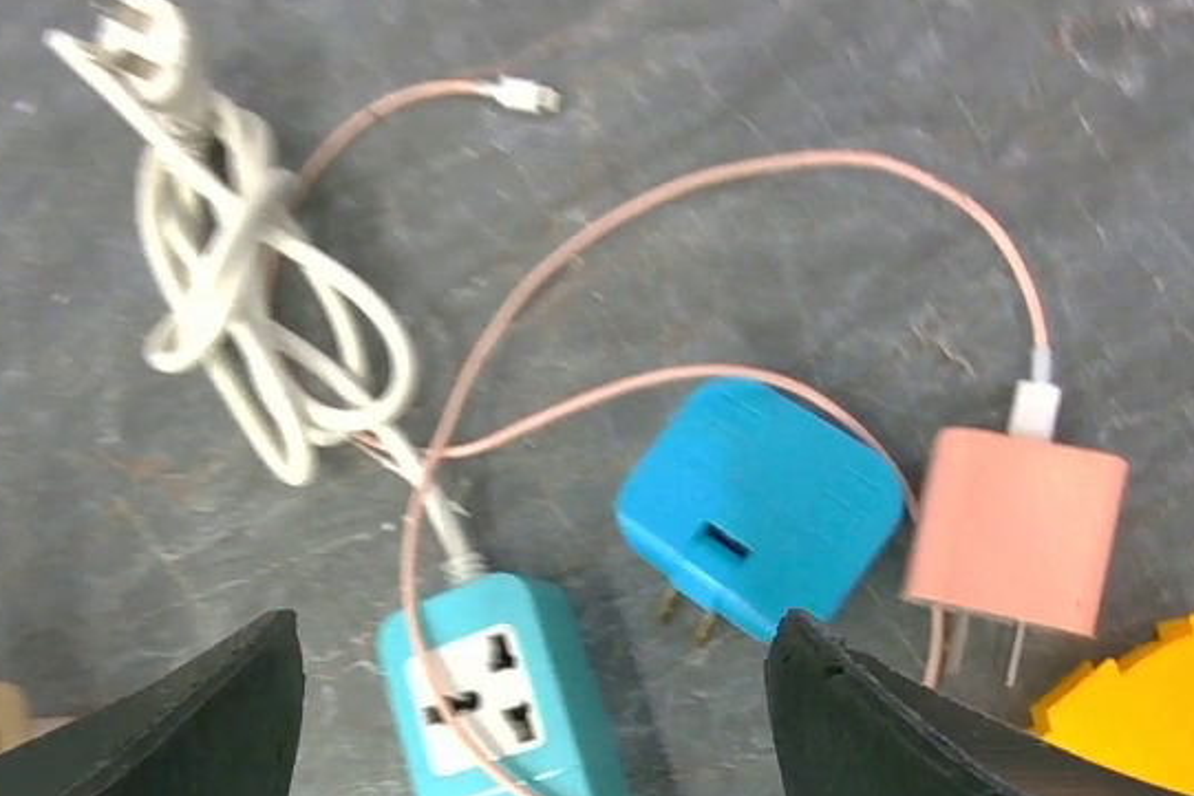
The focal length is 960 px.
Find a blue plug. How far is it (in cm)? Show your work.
Location: (760, 506)
Endpoints: (660, 437), (858, 581)
Span in the image = sqrt((858 - 660)^2 + (581 - 437)^2) = 245 px
True span: about 6.4 cm
Distance = focal length * true span / span in the image = 960 * 6.4 / 245 = 25.1 cm
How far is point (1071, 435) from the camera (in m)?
0.242
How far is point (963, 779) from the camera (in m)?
0.083
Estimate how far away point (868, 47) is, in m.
0.277
